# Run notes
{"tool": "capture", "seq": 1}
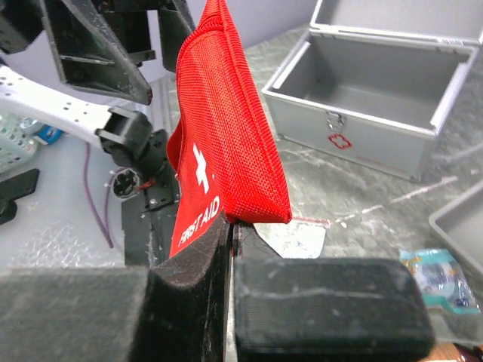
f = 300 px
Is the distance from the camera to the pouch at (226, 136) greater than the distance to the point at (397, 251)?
No

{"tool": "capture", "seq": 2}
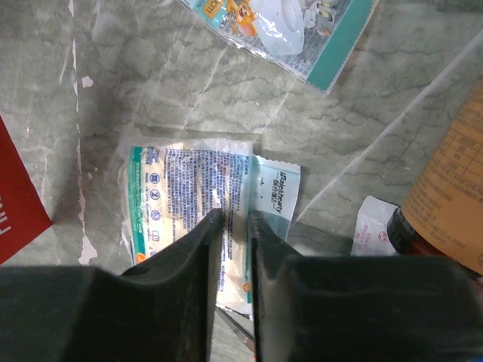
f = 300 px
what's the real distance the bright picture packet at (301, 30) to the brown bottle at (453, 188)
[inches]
~2.8 inches

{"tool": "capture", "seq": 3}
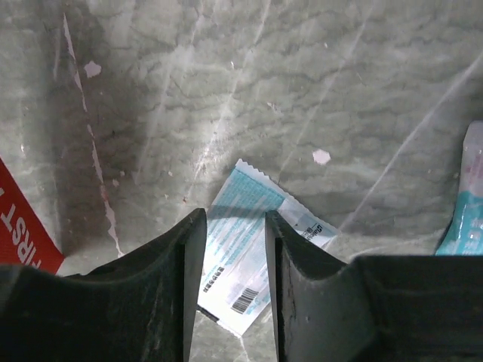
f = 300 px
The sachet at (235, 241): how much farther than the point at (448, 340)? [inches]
~5.4 inches

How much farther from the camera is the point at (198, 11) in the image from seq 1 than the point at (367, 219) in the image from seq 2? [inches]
21.0 inches

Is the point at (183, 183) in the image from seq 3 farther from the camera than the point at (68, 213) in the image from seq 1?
No

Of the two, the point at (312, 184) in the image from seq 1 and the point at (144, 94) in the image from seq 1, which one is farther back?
The point at (312, 184) in the image from seq 1

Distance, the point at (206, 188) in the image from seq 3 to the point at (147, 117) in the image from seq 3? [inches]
~1.8 inches

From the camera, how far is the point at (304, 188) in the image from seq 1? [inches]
~19.5 inches

